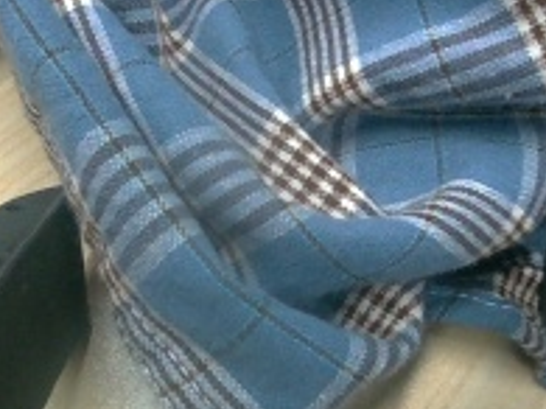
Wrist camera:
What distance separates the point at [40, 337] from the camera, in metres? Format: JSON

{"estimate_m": 0.077}

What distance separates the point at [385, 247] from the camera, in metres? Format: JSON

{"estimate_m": 0.106}

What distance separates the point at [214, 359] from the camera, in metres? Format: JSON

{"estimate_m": 0.101}

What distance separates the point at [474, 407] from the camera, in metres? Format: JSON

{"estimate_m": 0.116}

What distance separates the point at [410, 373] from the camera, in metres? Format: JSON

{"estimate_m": 0.117}

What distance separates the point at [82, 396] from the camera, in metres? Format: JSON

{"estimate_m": 0.104}

